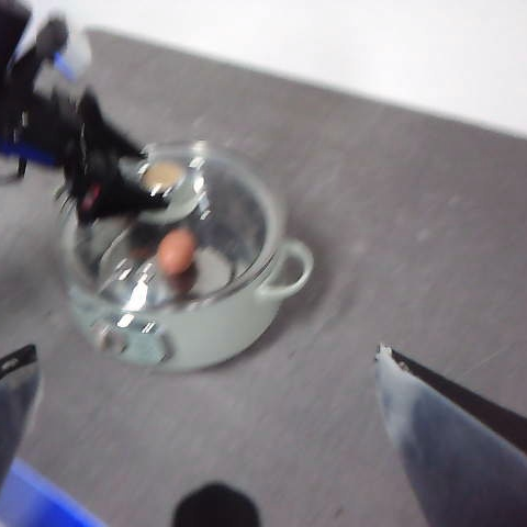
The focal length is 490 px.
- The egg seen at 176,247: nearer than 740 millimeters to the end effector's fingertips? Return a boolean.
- True
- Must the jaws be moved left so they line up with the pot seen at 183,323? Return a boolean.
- True
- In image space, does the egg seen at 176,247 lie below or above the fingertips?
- Above.
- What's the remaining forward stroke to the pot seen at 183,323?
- 0.290 meters.
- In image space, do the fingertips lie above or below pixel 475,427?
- Above.
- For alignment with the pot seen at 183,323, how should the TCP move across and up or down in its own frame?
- 0.022 meters to the left, then 0.146 meters down.
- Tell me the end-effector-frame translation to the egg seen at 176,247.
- 0.035 meters to the left, then 0.112 meters down, then 0.404 meters forward.
